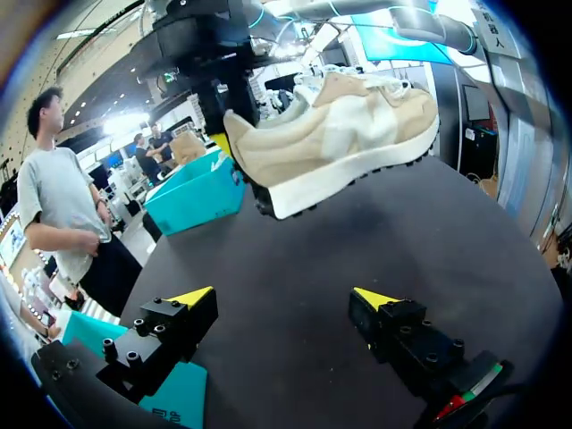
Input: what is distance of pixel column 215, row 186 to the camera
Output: Along the camera's viewing axis, pixel column 215, row 186 is 47.4 cm out.
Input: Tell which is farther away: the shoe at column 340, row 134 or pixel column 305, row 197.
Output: For the shoe at column 340, row 134 versus pixel column 305, row 197, the deeper object is pixel column 305, row 197.
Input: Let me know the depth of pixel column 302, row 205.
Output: Along the camera's viewing axis, pixel column 302, row 205 is 18.6 cm out.
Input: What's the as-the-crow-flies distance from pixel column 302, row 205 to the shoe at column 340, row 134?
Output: The real-world distance between pixel column 302, row 205 and the shoe at column 340, row 134 is approximately 7.8 cm.
